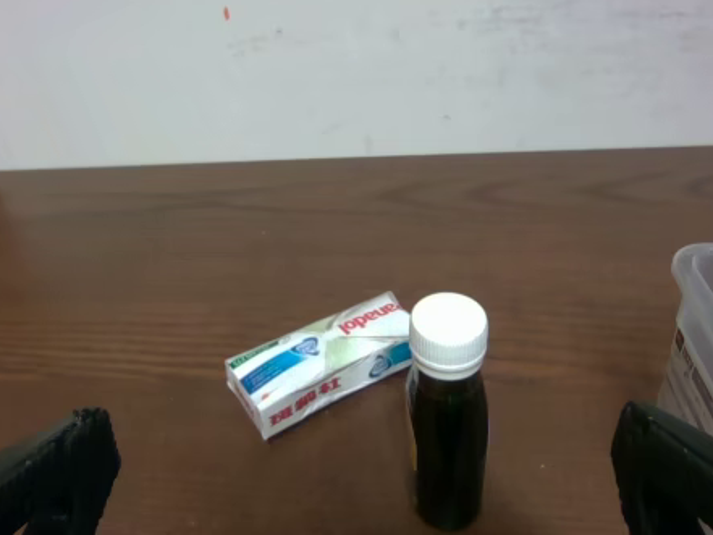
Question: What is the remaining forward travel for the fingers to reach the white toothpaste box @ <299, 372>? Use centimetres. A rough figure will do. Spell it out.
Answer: sixteen centimetres

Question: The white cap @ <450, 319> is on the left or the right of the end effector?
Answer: right

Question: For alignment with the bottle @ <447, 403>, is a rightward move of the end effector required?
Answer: yep

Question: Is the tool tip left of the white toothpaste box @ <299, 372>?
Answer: nope

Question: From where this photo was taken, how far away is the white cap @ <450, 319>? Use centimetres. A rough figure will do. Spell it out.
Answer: twenty centimetres

